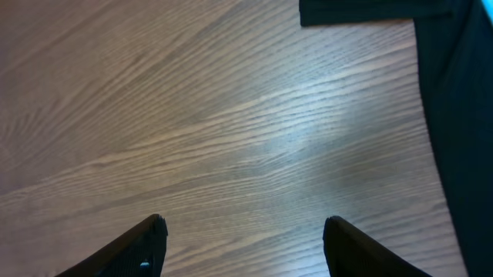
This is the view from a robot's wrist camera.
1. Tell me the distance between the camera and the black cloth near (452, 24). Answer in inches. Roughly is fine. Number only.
9
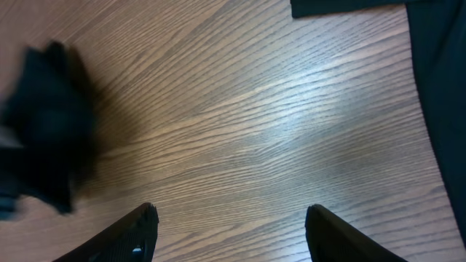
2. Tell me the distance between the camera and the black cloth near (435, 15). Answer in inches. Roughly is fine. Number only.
9
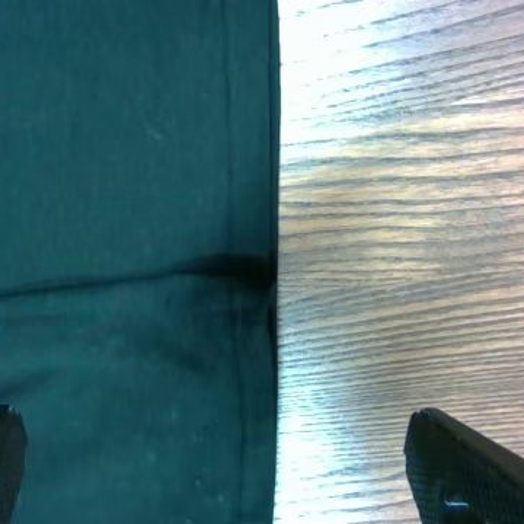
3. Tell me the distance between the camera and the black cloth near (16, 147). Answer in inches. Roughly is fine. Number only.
8
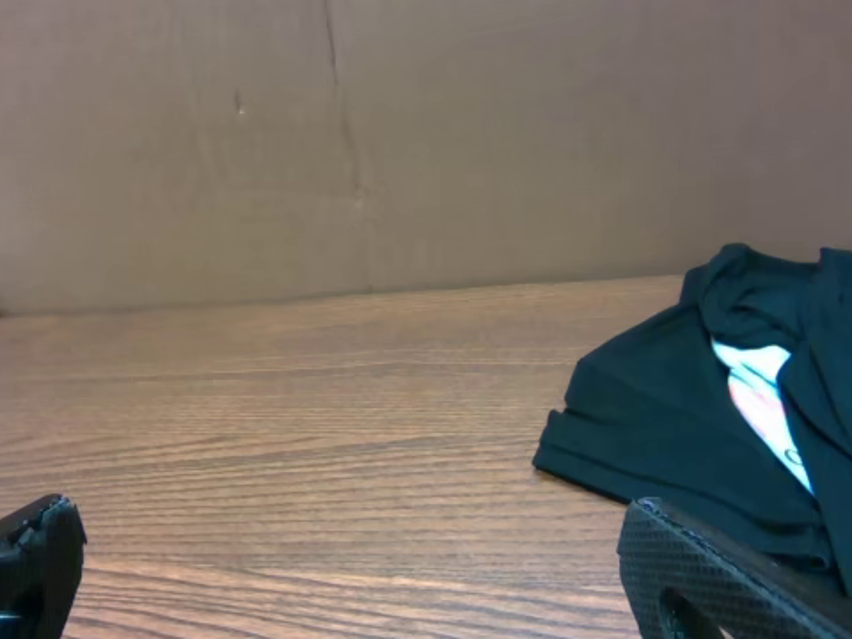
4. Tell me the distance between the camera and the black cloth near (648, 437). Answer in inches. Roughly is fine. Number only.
14
